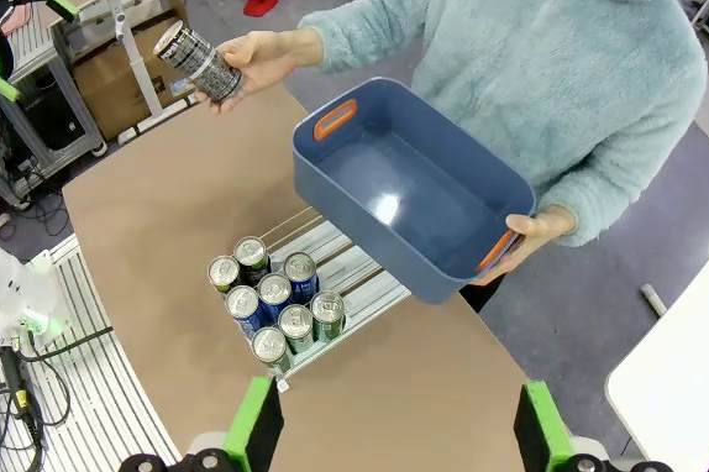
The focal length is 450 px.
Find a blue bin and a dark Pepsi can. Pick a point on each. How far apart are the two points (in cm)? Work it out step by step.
Blue bin: at (404, 182), depth ≈ 66.4 cm
Dark Pepsi can: at (274, 286), depth ≈ 66.1 cm
Offset in the image plane ≈ 25.1 cm
Depth offset = 66.4 - 66.1 = 0.3 cm
Straight-line distance = √(offset in the image plane² + depth offset²) = √(25.1² + 0.3²) = 25.1 cm
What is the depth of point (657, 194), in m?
2.204
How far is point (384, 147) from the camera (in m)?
0.682
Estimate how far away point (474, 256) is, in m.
0.623
